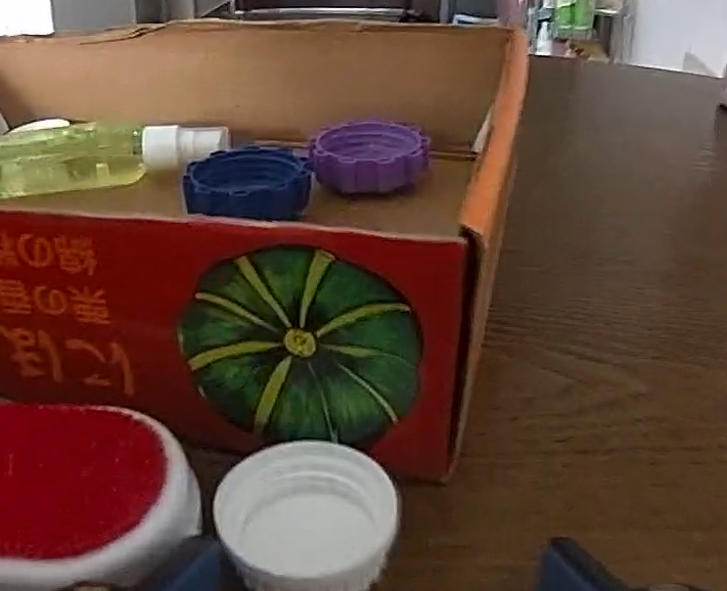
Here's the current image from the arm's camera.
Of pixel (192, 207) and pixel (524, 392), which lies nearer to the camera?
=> pixel (524, 392)
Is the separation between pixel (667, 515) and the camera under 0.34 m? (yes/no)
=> yes
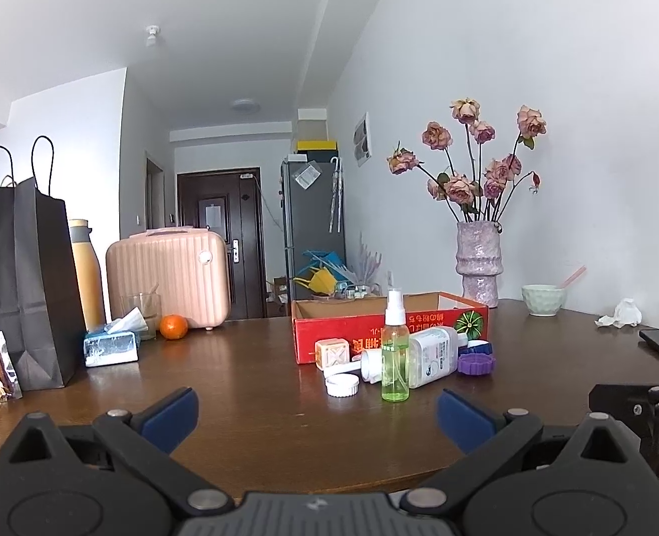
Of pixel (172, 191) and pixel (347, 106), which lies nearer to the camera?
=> pixel (347, 106)
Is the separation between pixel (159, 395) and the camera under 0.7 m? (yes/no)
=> yes
